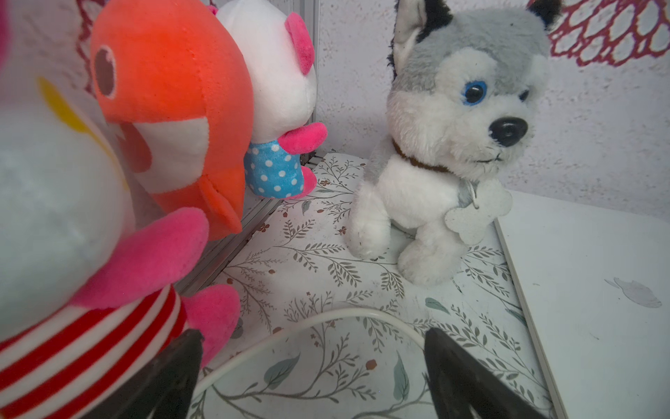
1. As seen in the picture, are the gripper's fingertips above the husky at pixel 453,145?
No.
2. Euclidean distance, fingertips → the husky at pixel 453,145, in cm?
I'd put it at 13.9 centimetres.
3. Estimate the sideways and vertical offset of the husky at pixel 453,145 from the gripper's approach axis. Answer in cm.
It's 8.9 centimetres to the right and 5.3 centimetres up in the gripper's frame.
